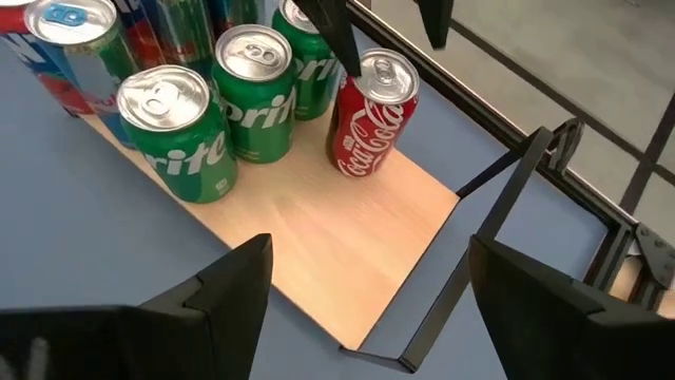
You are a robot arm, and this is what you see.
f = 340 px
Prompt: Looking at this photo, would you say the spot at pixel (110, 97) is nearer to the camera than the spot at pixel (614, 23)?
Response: yes

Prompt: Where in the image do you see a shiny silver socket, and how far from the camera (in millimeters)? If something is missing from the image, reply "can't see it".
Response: can't see it

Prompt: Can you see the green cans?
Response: yes

